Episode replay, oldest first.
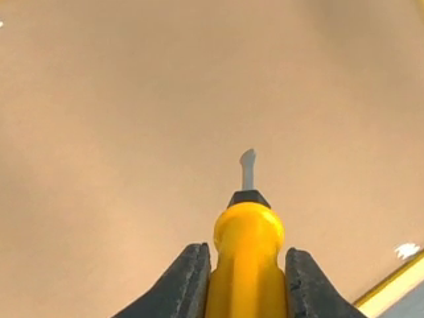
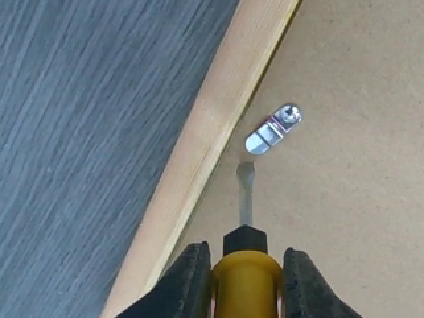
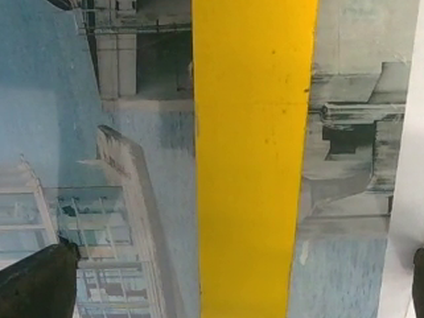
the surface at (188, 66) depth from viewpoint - 12.1 cm
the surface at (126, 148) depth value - 13.3 cm
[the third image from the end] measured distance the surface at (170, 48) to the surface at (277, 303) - 29.8 cm
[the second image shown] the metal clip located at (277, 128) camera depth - 18.8 cm
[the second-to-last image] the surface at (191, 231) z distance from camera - 21.9 cm
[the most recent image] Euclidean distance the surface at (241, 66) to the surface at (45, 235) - 7.8 cm
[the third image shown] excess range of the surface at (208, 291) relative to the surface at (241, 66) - 2.8 cm
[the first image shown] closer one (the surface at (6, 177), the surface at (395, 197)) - the surface at (6, 177)
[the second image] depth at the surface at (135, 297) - 22.8 cm
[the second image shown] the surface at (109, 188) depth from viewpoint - 23.3 cm
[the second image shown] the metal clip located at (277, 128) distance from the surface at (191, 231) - 5.7 cm
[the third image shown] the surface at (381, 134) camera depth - 12.8 cm
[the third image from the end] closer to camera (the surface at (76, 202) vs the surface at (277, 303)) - the surface at (277, 303)
